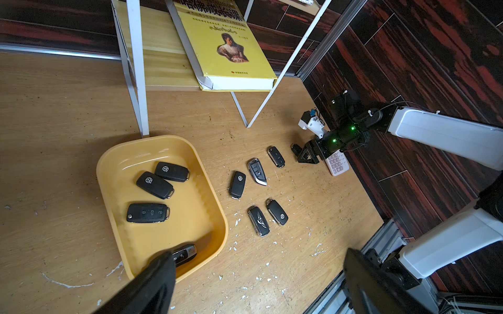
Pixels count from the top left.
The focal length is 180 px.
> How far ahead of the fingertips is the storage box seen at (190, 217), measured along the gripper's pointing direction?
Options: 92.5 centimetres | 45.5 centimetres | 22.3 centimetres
22.3 centimetres
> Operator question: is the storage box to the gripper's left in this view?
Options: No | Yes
Yes
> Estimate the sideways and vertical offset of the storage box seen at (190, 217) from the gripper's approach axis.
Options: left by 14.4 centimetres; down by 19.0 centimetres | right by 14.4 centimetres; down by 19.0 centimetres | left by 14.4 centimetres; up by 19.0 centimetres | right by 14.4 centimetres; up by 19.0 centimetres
left by 14.4 centimetres; down by 19.0 centimetres
